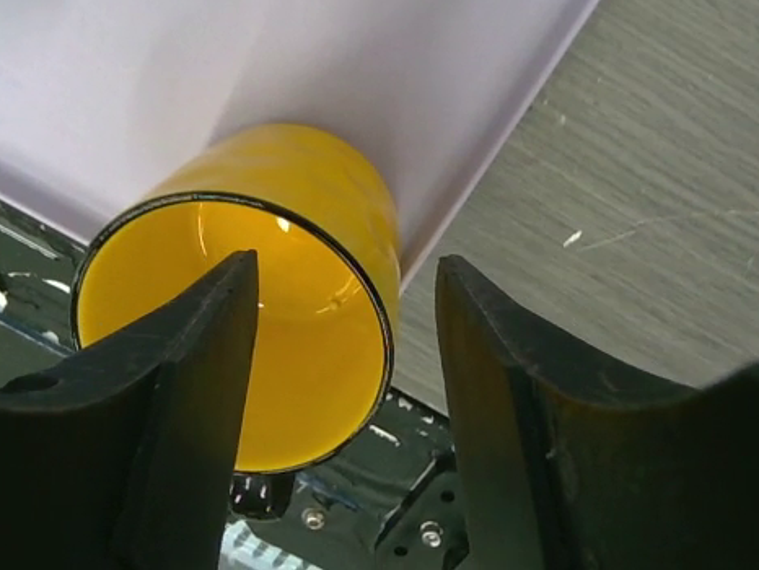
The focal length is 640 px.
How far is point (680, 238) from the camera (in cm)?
23.6
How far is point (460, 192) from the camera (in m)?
0.230
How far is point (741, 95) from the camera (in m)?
0.217
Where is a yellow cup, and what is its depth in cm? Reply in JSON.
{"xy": [316, 201], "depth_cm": 16.8}
